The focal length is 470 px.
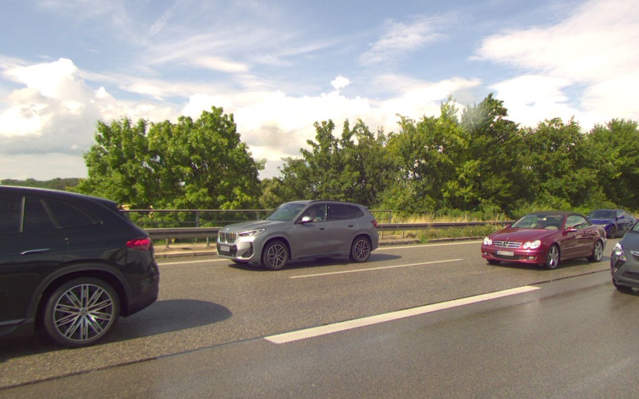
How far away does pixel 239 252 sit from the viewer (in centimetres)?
1098

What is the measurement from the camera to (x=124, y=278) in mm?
5349

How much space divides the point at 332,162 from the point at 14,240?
23218 millimetres

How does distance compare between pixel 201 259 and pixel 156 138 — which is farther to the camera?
pixel 156 138

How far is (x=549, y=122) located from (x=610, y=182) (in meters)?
7.86

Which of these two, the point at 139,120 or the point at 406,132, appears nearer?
the point at 139,120

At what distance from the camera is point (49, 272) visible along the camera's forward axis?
4660 millimetres

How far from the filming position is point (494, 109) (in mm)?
31361

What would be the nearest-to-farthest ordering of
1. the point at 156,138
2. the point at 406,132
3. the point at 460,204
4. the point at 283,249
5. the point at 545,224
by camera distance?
the point at 283,249, the point at 545,224, the point at 156,138, the point at 406,132, the point at 460,204

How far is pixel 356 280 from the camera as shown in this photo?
359 inches

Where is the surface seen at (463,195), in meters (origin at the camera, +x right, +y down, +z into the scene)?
(9.73, -0.27, 31.52)

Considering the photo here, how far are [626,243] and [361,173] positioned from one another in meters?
22.7

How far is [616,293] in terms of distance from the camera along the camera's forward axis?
797cm

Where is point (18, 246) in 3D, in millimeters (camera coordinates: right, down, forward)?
(-2956, 449, 4620)

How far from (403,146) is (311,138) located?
5.78 m

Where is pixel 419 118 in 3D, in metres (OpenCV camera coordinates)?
(6.71, -5.18, 31.26)

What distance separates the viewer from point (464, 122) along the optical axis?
30385mm

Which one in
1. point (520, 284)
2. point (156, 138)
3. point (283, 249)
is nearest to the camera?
point (520, 284)

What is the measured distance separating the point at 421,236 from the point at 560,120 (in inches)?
1211

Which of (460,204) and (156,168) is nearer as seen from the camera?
(156,168)

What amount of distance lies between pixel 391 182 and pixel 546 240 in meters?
16.7

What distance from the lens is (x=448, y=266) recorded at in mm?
11347

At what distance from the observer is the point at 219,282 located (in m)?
8.77
